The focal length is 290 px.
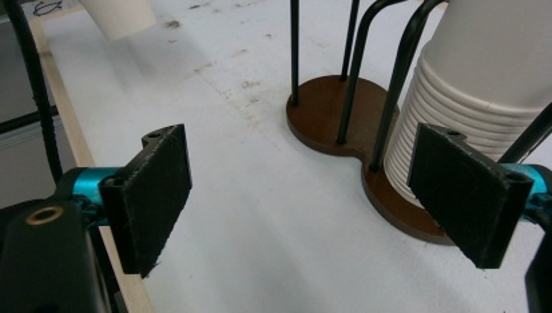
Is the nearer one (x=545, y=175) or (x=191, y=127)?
(x=545, y=175)

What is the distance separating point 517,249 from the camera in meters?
0.194

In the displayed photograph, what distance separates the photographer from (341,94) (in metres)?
0.294

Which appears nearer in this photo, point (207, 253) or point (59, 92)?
point (207, 253)

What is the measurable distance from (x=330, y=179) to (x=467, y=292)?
115 millimetres

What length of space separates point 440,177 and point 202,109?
0.260 m

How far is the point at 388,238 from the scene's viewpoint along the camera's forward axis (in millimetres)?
204

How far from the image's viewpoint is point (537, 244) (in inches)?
7.69

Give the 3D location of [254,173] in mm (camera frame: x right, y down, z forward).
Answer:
(-18, 14, 249)

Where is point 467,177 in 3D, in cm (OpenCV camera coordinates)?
(5.3, 0.6, 8.0)

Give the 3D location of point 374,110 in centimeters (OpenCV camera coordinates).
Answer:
(9.4, -4.4, 27.5)

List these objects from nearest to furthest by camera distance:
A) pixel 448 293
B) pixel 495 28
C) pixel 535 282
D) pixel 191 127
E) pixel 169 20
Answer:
pixel 535 282 → pixel 495 28 → pixel 448 293 → pixel 191 127 → pixel 169 20

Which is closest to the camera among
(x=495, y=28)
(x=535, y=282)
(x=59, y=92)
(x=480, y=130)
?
(x=535, y=282)

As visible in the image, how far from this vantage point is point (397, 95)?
0.172 metres

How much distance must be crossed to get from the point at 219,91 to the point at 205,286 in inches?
8.28

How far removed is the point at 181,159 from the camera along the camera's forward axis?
0.336 ft

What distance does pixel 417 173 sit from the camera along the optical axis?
10.5cm

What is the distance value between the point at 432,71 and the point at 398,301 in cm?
13.6

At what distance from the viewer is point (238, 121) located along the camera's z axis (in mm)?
293

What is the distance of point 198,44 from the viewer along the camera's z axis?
1.313 feet

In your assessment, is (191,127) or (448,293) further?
(191,127)

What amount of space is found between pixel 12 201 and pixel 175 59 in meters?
1.097

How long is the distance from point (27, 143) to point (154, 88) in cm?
128.8
